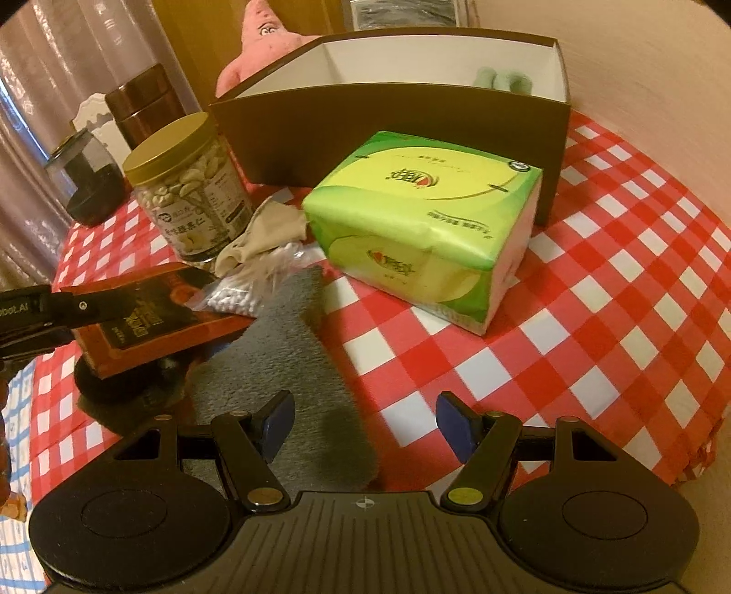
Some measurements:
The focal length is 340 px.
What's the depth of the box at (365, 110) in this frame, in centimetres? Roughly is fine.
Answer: 24 centimetres.
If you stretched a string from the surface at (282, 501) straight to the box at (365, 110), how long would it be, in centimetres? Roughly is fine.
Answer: 27 centimetres.
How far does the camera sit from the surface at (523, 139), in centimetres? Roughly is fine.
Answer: 20 centimetres.
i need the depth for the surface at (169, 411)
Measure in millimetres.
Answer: 239 millimetres.
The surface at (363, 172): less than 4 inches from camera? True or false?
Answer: False.
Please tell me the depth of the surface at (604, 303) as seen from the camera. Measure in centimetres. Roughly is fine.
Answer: 21 centimetres.
